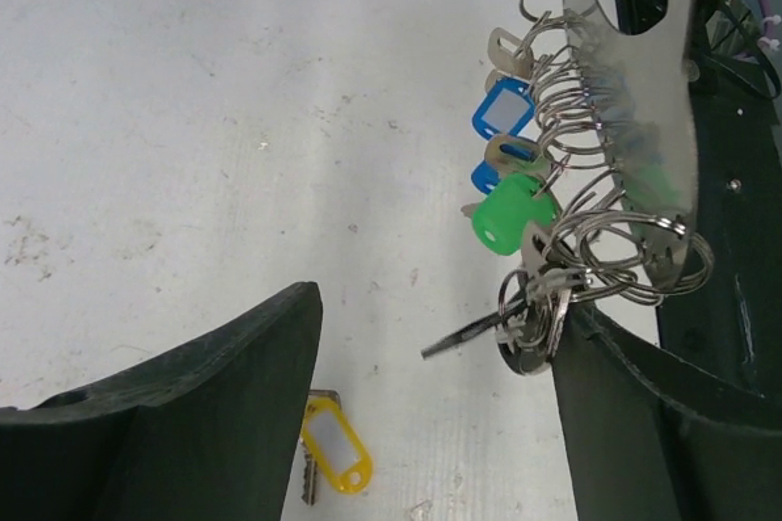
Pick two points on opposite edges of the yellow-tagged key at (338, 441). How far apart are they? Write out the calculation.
Real size: about 2.2 cm
Edges: (313, 458), (354, 432)
Size in the image = sqrt((354 - 313)^2 + (458 - 432)^2) = 49 px
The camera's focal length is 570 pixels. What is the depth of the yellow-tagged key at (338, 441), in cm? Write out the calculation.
Distance = focal length * real size / size in the image = 570 * 2.2 / 49 = 25.6 cm
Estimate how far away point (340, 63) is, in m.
0.374
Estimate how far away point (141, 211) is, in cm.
29.9
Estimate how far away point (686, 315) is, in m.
0.362
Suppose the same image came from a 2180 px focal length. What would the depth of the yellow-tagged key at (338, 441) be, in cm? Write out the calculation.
Distance = focal length * real size / size in the image = 2180 * 2.2 / 49 = 97.9 cm
